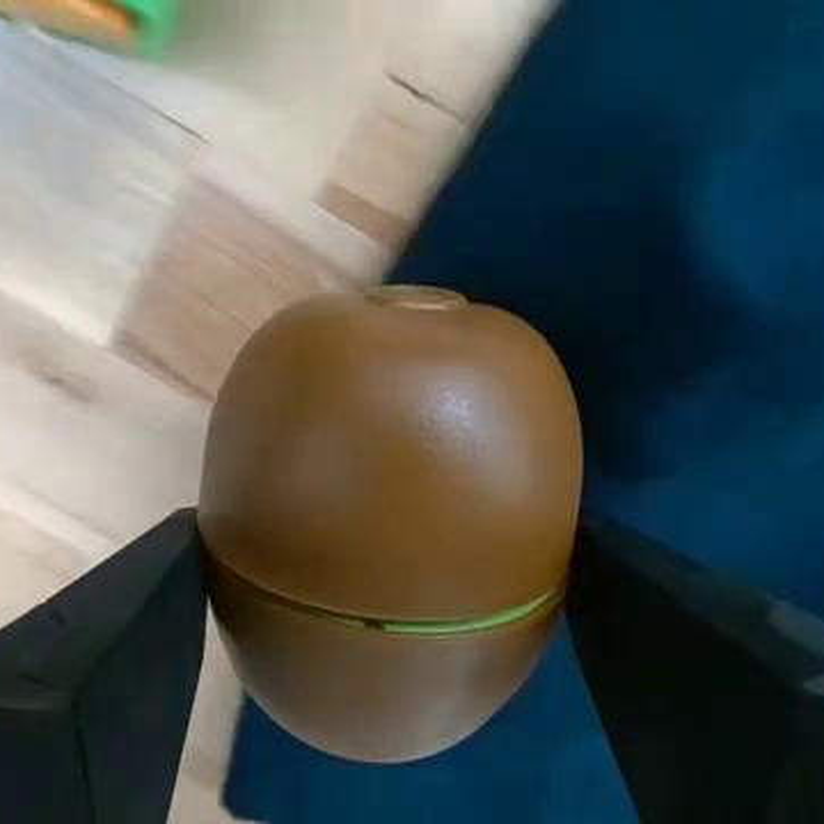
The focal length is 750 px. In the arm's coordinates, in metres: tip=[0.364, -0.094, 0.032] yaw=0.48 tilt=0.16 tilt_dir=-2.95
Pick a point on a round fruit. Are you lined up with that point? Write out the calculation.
Round fruit: pixel (392, 552)
Spot straight below the gripper: (394, 540)
Offset right in the picture ≈ 0.001 m
Offset up in the picture ≈ 0.011 m
Picture right, in the arm's axes = (cos(yaw), sin(yaw)) = (cos(0.48), sin(0.48)) = (0.887, 0.462)
Picture up, in the arm's axes = (-sin(yaw), cos(yaw)) = (-0.462, 0.887)
Move = offset right × picture right + offset up × picture up = 0.001 × (0.887, 0.462) + 0.011 × (-0.462, 0.887) = (-0.004, 0.010) m
New position = tip + move = (0.364, -0.094) + (-0.004, 0.010) = (0.360, -0.084) m
Distance to move = √((-0.004)² + 0.010²) = 0.011 m
Lined up (within 0.02 m)? 0.011 < 0.02, so yes
